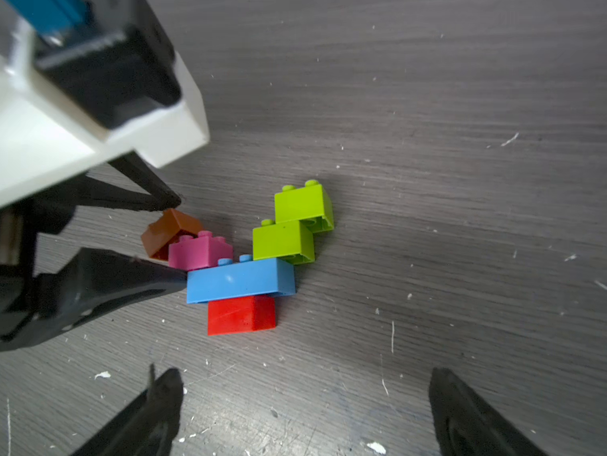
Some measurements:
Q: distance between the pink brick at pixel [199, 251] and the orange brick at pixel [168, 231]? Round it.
I'd say 0.03 m.
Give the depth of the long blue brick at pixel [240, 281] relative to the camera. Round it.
0.16 m or so.
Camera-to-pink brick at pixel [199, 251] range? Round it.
Approximately 0.18 m.
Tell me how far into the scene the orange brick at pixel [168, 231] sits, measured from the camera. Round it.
About 0.19 m from the camera.
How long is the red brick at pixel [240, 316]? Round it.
Looks like 0.04 m.
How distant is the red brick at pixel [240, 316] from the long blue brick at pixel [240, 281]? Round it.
0.02 m
